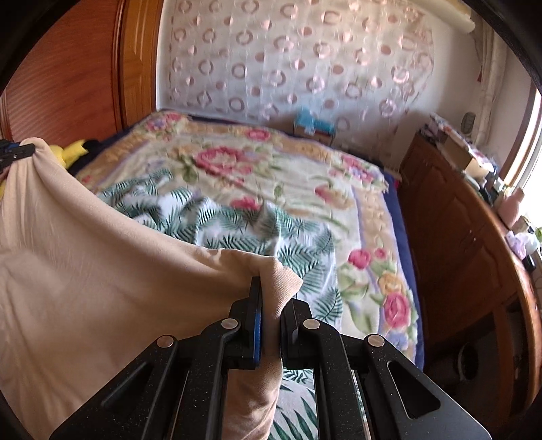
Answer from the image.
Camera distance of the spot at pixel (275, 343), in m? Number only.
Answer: 0.09
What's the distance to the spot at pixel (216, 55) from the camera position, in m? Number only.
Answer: 1.23
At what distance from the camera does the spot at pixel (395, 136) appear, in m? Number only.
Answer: 1.42
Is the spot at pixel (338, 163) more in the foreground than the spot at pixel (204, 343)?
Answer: No.
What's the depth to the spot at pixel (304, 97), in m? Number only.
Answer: 1.42
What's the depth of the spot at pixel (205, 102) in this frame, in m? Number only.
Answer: 1.57
